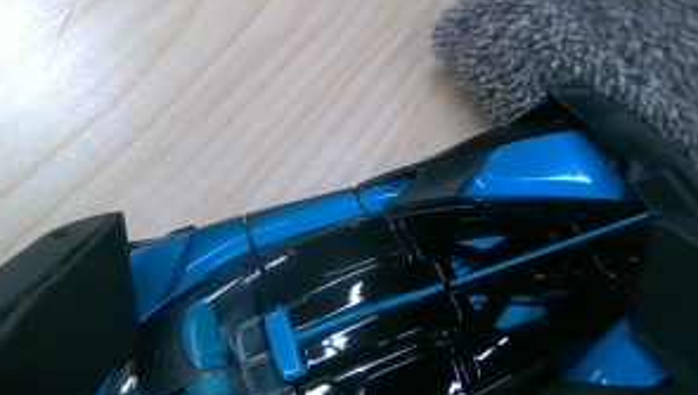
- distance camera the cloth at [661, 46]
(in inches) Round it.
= 5
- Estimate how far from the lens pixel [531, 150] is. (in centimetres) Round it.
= 11
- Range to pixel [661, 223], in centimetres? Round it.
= 8
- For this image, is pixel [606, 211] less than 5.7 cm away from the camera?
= No.
